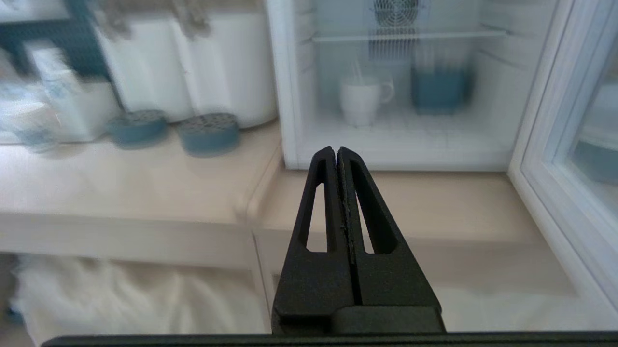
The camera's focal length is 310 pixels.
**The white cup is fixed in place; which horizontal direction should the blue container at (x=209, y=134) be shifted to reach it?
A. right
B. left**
A

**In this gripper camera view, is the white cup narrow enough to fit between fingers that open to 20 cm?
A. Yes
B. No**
A

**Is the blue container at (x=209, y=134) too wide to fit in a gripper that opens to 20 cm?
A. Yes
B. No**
B

